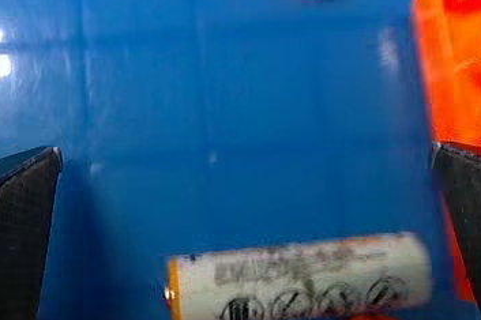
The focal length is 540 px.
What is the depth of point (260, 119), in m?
0.113
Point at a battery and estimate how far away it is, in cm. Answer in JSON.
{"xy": [350, 275], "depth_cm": 10.0}
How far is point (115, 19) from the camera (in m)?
0.116
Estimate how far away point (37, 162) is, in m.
0.090
